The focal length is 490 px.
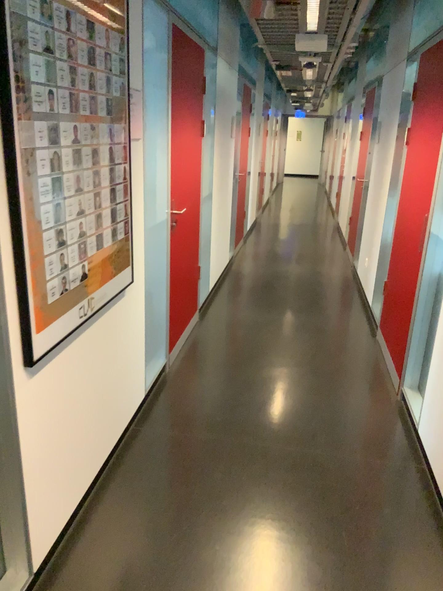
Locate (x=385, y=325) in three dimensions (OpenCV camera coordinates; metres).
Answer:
(1.11, 0.25, 3.34)

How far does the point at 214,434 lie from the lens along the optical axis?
2.65 metres

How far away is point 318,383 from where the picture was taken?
128 inches

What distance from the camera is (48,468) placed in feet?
5.61

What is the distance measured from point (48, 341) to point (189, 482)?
106cm

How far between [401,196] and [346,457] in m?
1.92

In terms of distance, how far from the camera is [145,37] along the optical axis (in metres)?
2.51

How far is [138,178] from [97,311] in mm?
664

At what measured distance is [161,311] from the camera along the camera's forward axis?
314 cm

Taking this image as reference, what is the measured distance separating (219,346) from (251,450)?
130 cm

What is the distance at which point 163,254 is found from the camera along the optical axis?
307cm

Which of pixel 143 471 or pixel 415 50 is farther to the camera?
pixel 415 50

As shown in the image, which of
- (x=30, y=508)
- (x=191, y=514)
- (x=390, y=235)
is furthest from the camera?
(x=390, y=235)

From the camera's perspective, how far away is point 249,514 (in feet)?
6.86

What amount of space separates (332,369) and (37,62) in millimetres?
2712

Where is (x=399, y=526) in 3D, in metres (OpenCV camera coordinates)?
(0.75, 1.00, 2.08)

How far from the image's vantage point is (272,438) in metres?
2.63

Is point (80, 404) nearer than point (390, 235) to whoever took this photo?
Yes

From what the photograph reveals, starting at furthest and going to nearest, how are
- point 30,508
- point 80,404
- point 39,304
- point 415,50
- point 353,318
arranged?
point 353,318 > point 415,50 > point 80,404 > point 30,508 > point 39,304

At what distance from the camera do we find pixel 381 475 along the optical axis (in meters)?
2.40

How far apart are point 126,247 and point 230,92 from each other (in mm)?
3160

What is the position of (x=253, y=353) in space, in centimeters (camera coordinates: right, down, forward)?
(25, 48, 366)

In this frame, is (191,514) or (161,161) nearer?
(191,514)
